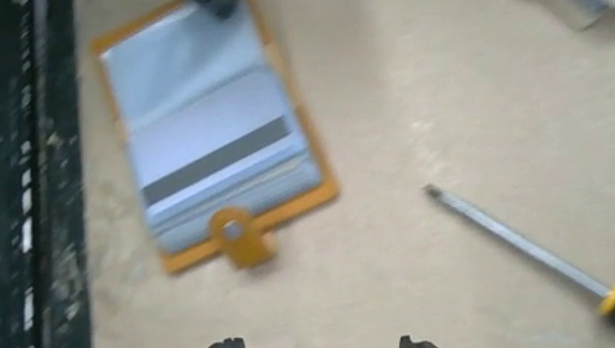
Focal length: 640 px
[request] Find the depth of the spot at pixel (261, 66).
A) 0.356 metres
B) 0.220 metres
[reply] A)
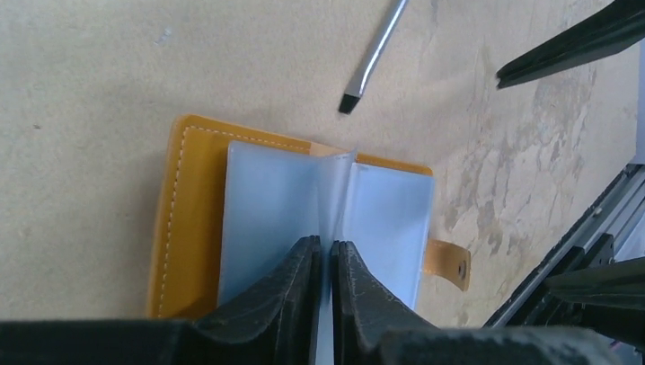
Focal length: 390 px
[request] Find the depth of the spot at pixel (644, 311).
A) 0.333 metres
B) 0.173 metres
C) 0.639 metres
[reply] A)
